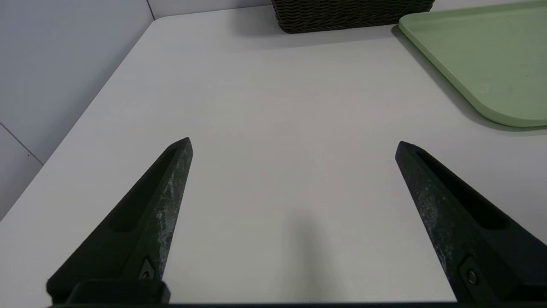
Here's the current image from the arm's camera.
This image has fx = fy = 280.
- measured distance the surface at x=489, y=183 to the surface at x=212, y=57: 36.3 cm.
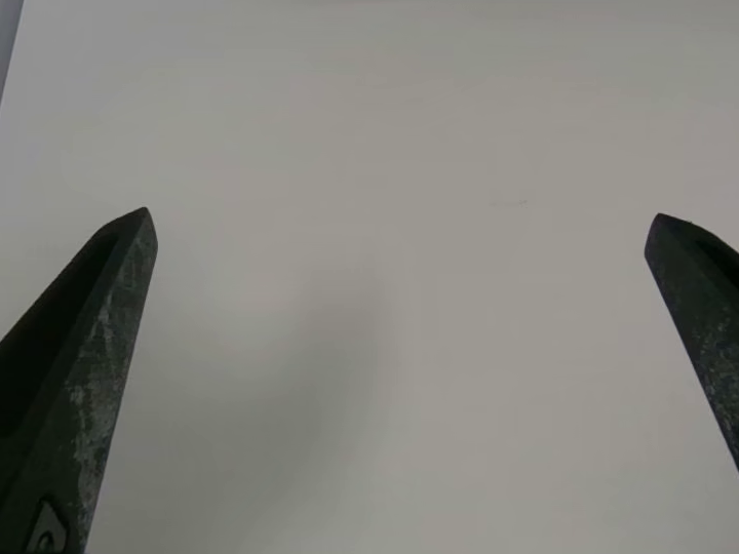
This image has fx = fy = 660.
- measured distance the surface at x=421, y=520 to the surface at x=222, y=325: 12.1 cm.
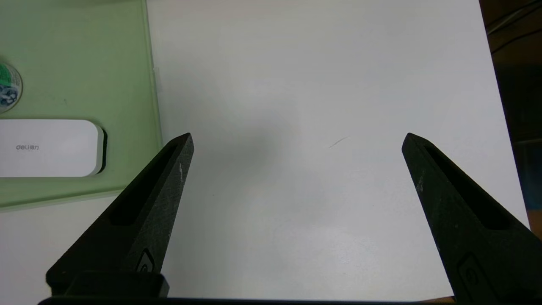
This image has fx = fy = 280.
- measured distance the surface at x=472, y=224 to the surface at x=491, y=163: 31.8 cm.
